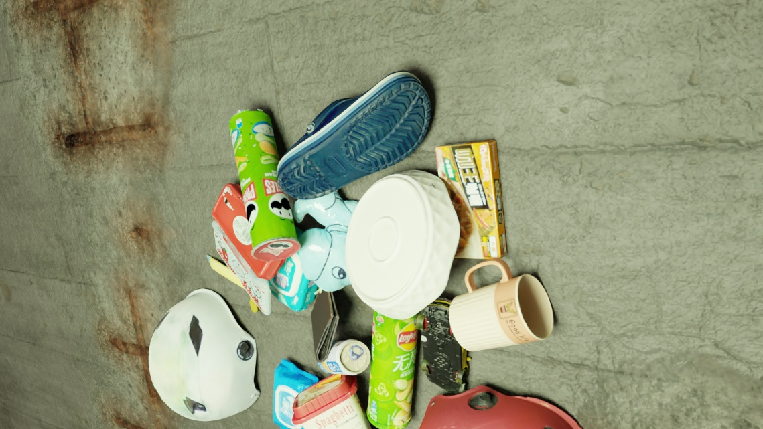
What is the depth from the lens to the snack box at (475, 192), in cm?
80.7
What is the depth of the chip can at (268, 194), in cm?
93.4
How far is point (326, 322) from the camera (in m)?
0.972
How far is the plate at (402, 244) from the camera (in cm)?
83.5
